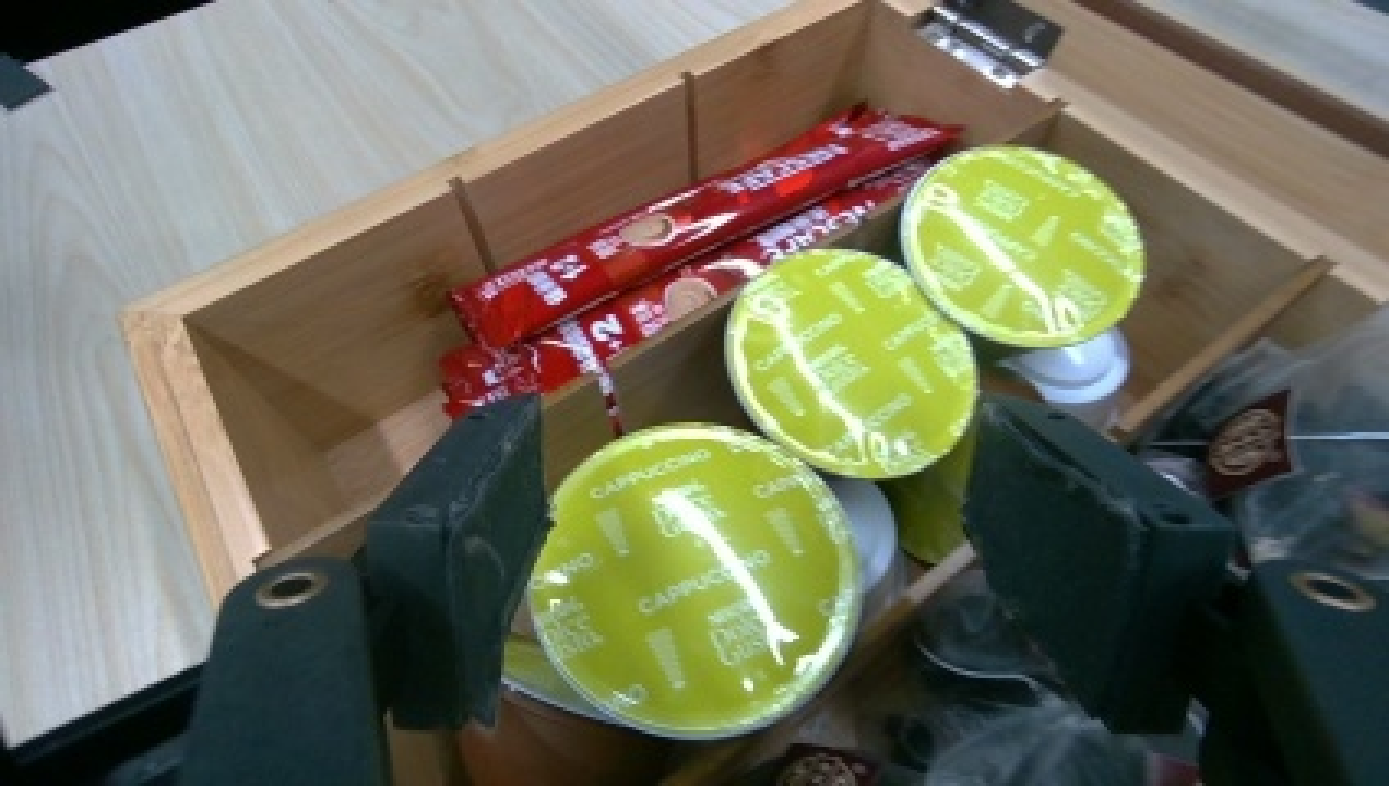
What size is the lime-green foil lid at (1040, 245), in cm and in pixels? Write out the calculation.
Actual size ≈ 5.3 cm
Edges: (902, 245), (1141, 245)
Size in the image = 1141 - 902 = 239 px
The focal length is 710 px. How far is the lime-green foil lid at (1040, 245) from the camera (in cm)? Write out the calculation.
Depth = focal length · actual size / size in the image = 710 · 5.3 / 239 = 15.7 cm
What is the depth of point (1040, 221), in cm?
15.9
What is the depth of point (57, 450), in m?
0.226
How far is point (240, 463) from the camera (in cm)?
13.8
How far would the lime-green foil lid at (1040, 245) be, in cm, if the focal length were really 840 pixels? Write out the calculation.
Depth = focal length · actual size / size in the image = 840 · 5.3 / 239 = 18.6 cm
